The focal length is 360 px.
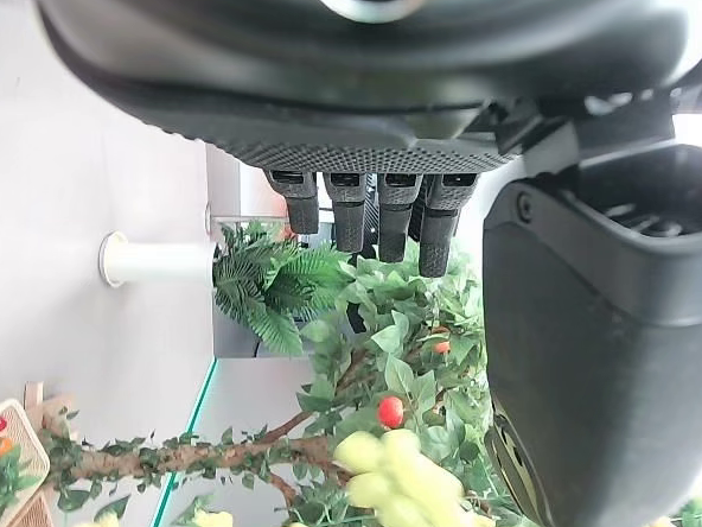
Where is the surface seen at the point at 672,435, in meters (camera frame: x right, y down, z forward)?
(0.056, 0.030, 0.059)

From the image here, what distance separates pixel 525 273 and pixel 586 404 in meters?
0.026

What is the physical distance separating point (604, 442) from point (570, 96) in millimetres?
58

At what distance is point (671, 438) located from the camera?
5.9 cm

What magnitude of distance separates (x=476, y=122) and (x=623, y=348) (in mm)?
42

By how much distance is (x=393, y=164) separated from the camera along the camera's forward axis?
0.086 meters

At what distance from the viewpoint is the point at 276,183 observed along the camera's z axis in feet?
0.430

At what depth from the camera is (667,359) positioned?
0.051 metres

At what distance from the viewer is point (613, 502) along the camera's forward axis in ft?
0.216

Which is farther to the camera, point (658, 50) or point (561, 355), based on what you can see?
point (561, 355)

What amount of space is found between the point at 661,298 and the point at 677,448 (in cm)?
3.5

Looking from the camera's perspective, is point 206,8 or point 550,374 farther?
point 550,374

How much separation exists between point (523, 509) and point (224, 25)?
0.429 ft

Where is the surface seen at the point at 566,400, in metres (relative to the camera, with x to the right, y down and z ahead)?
(0.042, 0.027, 0.067)

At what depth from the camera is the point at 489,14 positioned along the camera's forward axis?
4.2 centimetres

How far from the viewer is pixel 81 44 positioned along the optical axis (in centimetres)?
4.8

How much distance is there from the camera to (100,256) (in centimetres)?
161.4

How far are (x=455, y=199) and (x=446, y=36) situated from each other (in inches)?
3.95

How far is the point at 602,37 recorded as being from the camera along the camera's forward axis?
0.043 m

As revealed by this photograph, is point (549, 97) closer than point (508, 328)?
Yes

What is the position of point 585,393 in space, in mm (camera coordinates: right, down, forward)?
(42, 23, 62)
